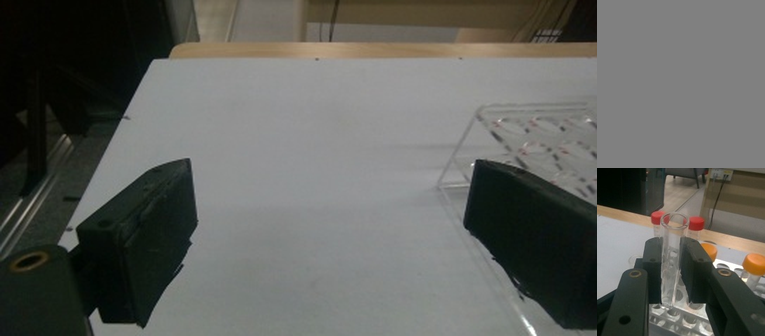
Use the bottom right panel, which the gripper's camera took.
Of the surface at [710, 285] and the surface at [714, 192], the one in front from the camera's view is the surface at [710, 285].
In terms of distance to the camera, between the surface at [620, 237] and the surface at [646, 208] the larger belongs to the surface at [646, 208].
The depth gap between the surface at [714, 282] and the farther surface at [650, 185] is 1.54 m.
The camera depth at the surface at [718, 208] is 1.50 m.
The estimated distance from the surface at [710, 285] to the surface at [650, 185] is 1.74 m.
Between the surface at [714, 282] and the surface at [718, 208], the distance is 1.52 m.
